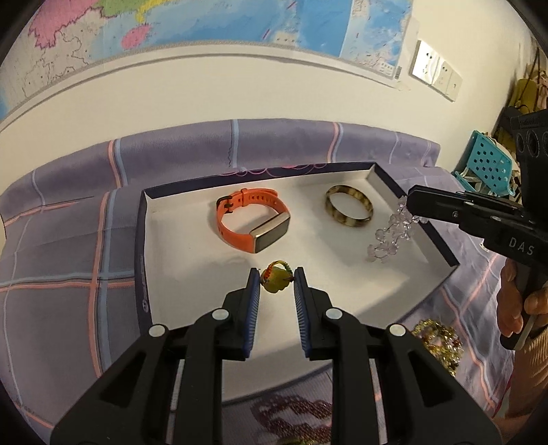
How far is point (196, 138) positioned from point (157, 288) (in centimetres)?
19.0

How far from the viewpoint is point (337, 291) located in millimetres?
168

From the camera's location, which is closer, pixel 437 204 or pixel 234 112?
pixel 437 204

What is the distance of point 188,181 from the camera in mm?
189

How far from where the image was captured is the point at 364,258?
19.5 cm

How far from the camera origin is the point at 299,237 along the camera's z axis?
0.20 meters

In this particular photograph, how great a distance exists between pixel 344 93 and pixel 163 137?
283 millimetres

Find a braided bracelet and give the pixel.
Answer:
[275, 280]

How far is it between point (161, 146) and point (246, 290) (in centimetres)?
22.6

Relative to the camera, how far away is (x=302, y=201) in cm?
23.2

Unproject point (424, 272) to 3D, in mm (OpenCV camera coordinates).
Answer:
(171, 59, 193)

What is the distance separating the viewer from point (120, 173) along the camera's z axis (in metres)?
0.22

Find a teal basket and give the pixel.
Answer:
(486,164)

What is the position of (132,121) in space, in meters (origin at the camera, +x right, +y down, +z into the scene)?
(-0.187, -0.131, 0.205)

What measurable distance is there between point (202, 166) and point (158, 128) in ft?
0.28

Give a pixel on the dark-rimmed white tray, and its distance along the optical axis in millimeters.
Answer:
(192, 259), 165 millimeters

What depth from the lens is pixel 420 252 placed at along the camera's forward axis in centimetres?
21.4

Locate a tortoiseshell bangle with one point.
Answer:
[349, 211]

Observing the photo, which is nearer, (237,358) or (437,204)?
(237,358)

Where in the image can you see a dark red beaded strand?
(294, 415)

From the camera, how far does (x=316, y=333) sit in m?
0.07

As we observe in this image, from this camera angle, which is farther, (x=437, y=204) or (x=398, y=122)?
(x=398, y=122)

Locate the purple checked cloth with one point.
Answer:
(69,259)
